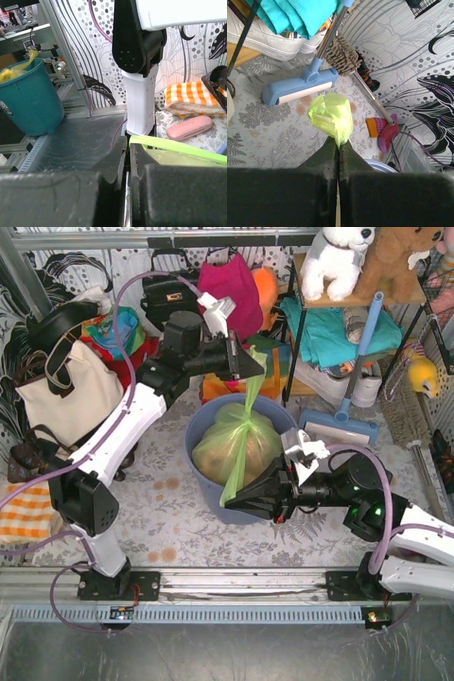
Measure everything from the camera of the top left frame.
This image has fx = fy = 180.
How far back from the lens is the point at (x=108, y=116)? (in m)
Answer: ~0.842 m
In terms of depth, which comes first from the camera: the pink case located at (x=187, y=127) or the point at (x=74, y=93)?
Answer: the pink case located at (x=187, y=127)
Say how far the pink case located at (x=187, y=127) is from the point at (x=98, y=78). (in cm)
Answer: ~43.3 cm
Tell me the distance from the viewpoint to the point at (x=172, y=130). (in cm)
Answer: ~62.6 cm
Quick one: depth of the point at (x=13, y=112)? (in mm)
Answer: ~737 mm
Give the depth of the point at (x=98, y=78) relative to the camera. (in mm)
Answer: ~824 mm
